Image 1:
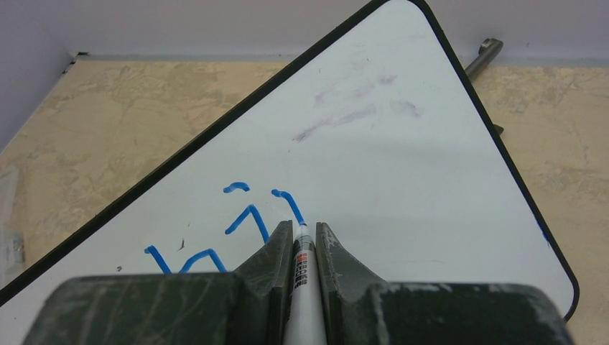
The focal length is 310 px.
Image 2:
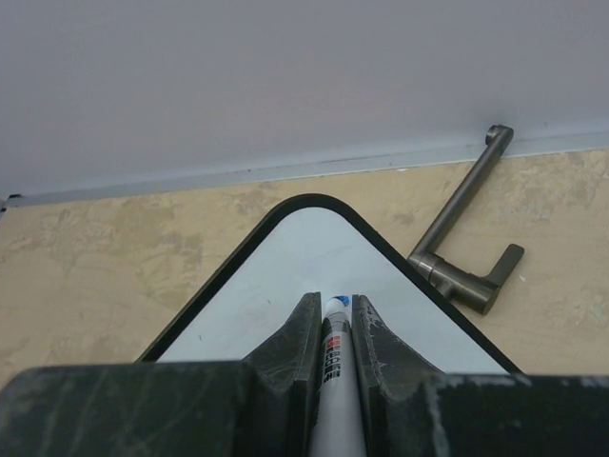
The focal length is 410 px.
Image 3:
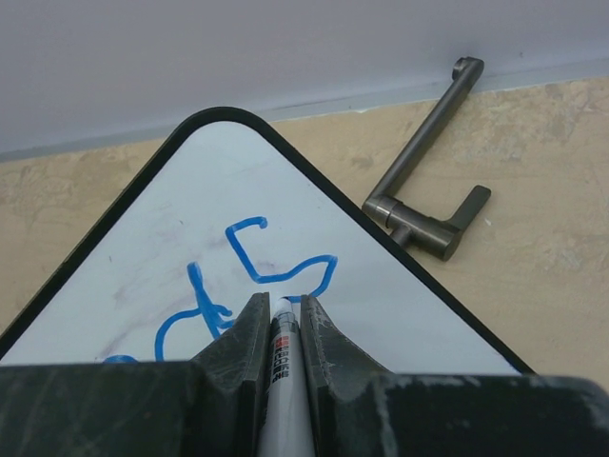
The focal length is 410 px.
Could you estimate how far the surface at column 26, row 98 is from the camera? Approx. 57.5 cm
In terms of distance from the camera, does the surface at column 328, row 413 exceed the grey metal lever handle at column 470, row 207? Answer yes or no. No
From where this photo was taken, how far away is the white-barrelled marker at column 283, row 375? Approx. 9.4 cm
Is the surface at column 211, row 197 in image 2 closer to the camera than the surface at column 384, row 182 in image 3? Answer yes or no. No
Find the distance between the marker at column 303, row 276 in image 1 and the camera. Approx. 9.9 cm
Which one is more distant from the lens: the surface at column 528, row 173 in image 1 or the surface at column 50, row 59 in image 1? The surface at column 50, row 59 in image 1
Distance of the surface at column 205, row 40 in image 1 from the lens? Approx. 57.8 cm
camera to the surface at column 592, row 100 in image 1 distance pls Approx. 37.8 cm
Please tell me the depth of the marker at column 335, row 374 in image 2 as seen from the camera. Approx. 9.6 cm
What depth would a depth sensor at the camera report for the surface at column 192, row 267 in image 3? Approx. 17.1 cm
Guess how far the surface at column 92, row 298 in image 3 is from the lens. Approx. 16.3 cm
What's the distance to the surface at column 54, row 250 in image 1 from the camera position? Approx. 14.6 cm
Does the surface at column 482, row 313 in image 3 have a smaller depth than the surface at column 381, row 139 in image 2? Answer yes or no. Yes
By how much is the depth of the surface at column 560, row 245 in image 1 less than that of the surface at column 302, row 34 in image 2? 9.1 cm
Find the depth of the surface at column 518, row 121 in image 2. Approx. 43.1 cm
